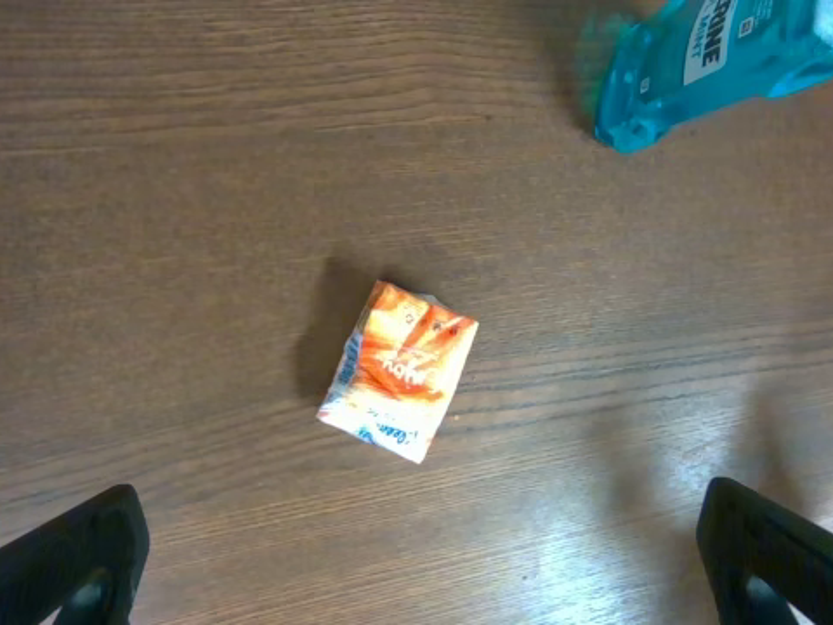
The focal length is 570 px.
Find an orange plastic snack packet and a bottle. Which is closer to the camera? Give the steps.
Orange plastic snack packet: pixel (408, 346), depth ~ 25.1 cm
Bottle: pixel (721, 52), depth ~ 22.1 cm
Compare the depths: 22.1 < 25.1
Answer: bottle
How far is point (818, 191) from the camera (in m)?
0.348
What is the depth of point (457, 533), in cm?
30.4
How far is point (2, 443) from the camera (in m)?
0.252
